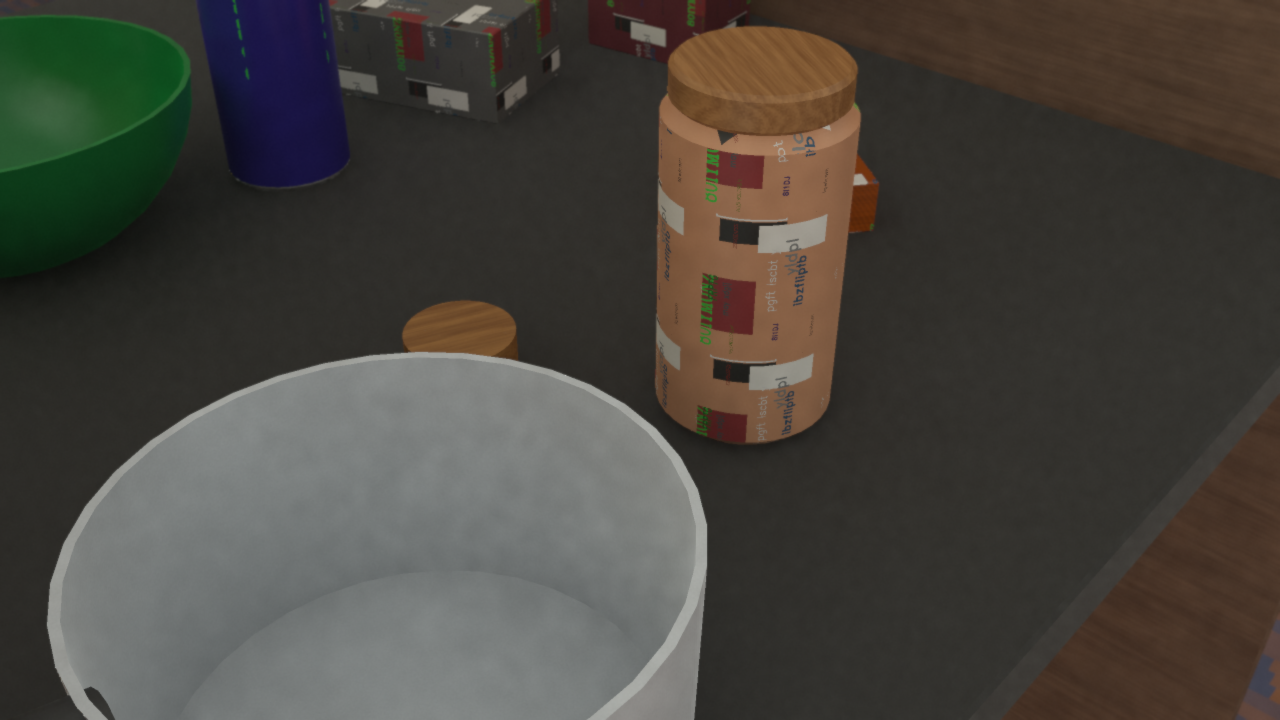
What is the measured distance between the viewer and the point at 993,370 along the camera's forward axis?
57.0 centimetres

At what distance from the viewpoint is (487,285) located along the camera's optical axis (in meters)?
0.626

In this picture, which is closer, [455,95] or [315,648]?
[315,648]

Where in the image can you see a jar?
(752, 229)

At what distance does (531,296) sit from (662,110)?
0.168 metres

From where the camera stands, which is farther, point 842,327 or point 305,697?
point 842,327

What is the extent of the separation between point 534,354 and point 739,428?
11.2 centimetres

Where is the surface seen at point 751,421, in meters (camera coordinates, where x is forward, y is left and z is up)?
(0.512, -0.044, -0.024)

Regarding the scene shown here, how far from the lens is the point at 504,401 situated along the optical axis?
1.366ft

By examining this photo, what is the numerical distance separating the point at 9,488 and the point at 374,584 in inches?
6.35

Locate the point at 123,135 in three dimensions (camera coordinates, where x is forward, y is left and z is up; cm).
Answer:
(58.0, 23.1, 10.0)

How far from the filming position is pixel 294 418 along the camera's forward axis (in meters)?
0.410

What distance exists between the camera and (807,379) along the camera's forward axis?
0.510 meters

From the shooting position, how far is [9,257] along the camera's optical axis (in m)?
0.586

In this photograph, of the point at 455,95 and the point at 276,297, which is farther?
the point at 455,95

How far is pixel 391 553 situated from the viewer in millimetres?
454

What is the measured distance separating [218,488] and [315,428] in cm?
3.5

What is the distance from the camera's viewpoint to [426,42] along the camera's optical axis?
2.499 feet
